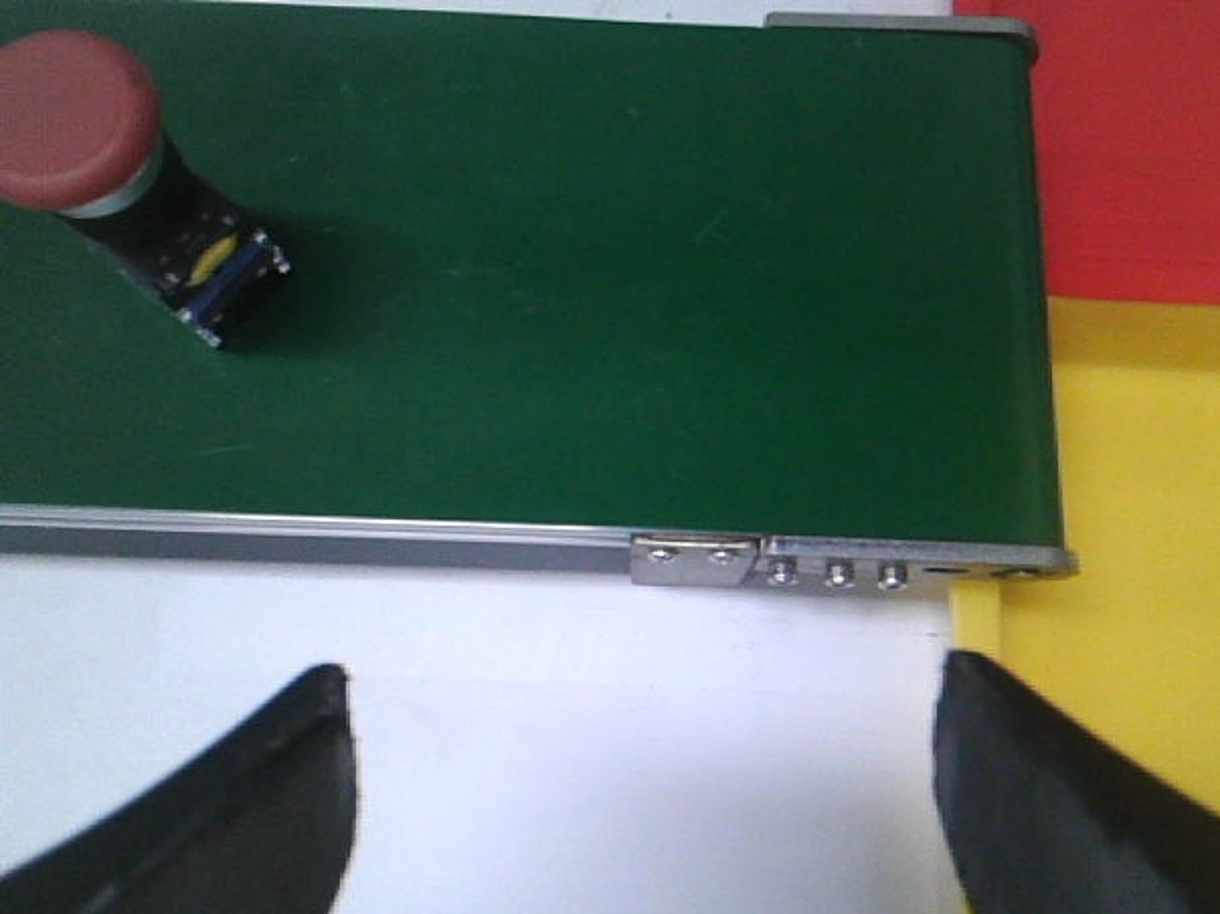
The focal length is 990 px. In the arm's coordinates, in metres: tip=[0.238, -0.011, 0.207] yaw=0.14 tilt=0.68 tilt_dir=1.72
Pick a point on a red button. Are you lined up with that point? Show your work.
Red button: pixel (77, 96)
Spot straight below the gripper: (672, 770)
Error right in the image ≈ -0.108 m
Error up in the image ≈ 0.119 m
Image right, in the arm's axes = (cos(yaw), sin(yaw)) = (cos(0.14), sin(0.14)) = (0.990, 0.140)
Image up, in the arm's axes = (-sin(yaw), cos(yaw)) = (-0.140, 0.990)
Move = error right × image right + error up × image up = -0.108 × (0.990, 0.140) + 0.119 × (-0.140, 0.990) = (-0.124, 0.103) m
Target = tip + move = (0.238, -0.011) + (-0.124, 0.103) = (0.114, 0.092) m
Distance to move = √((-0.124)² + 0.103²) = 0.161 m
Lined up (within 0.02 m)? 0.161 ≥ 0.02, so no
